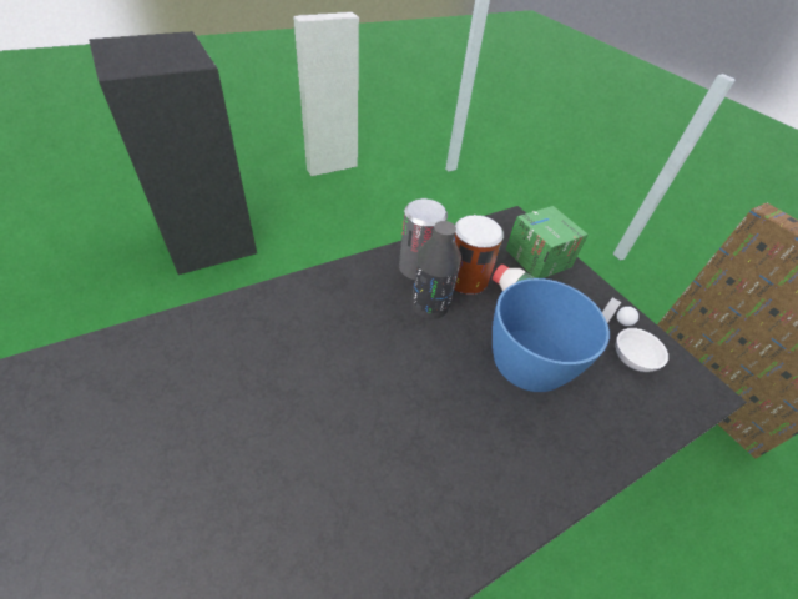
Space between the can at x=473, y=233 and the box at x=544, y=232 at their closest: 8 cm
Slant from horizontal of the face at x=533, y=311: 77°
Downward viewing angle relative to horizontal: 47°
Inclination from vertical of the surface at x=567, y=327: 13°
